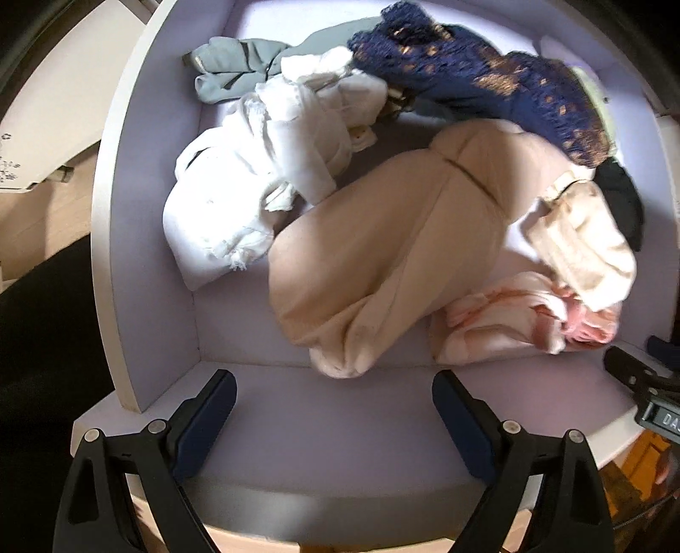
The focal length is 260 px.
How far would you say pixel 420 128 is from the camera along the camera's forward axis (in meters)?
0.137

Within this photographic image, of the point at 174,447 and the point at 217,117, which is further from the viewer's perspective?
the point at 217,117

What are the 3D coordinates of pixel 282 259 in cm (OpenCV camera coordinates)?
(-2.7, -1.7, 12.6)

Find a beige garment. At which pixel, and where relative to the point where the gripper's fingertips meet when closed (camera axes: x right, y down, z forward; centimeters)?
(382, 238), offset (2.1, -6.0, -1.3)

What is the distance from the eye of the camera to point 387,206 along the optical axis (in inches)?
4.54

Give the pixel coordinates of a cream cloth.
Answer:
(582, 238)

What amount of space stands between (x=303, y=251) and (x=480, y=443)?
0.109 metres

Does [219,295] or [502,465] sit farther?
[219,295]

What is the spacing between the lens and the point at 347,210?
0.120 m

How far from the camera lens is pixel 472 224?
110 millimetres

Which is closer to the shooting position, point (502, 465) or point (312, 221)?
point (502, 465)

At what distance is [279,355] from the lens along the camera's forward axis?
16.6cm

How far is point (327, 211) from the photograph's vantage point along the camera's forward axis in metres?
0.122

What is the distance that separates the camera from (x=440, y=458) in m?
0.083

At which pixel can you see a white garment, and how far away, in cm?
(254, 187), 11.4 cm

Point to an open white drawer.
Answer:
[127,238]

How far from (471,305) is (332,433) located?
0.102 m

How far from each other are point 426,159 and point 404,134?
0.040 m

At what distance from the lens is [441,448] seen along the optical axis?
0.088 m

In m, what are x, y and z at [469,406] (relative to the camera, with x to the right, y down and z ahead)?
(0.047, 0.040, 0.078)
